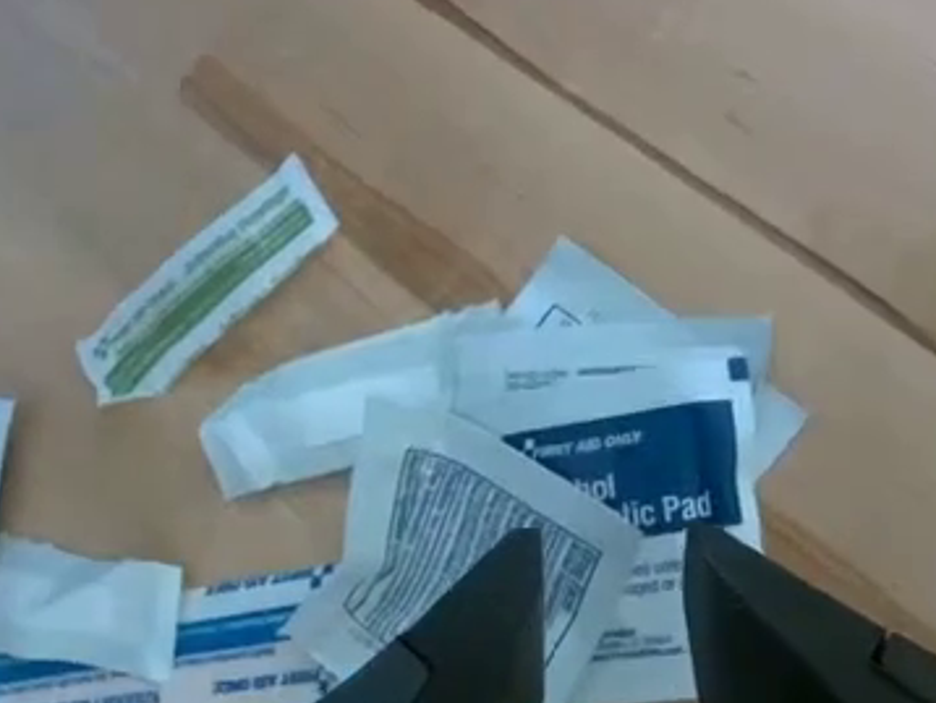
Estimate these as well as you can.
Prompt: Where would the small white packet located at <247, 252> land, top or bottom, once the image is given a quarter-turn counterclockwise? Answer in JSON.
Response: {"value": "bottom"}

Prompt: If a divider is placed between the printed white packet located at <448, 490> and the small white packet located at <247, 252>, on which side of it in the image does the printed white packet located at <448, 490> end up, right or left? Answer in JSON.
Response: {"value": "right"}

